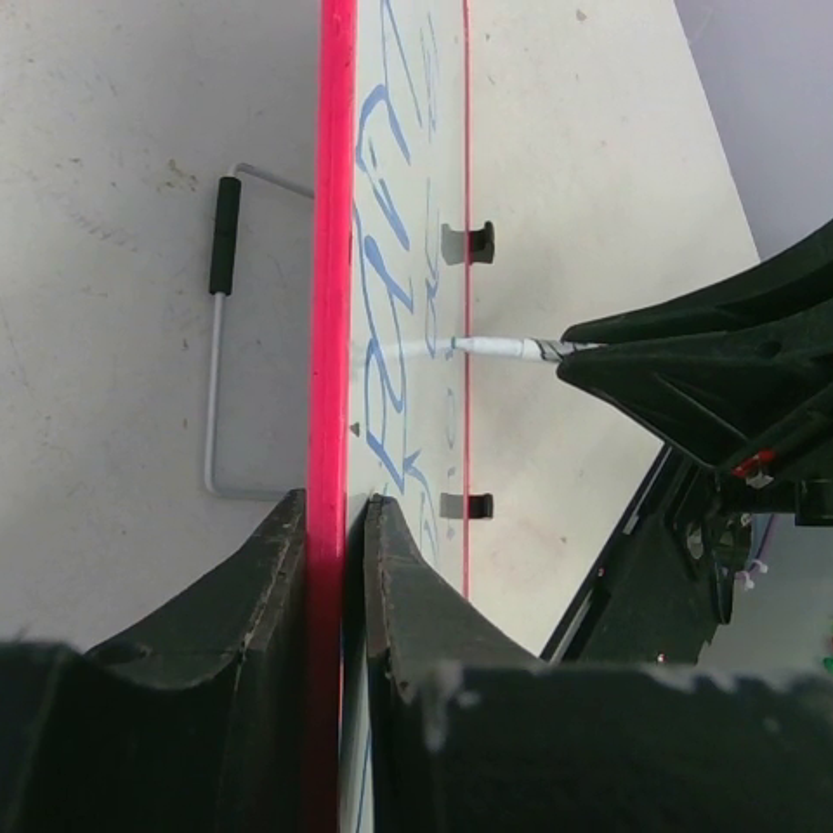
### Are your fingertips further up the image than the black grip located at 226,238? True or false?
False.

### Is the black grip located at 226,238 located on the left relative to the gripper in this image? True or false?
True.

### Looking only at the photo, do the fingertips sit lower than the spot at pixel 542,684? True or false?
False.

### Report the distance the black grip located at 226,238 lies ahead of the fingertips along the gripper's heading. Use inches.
Roughly 8 in.

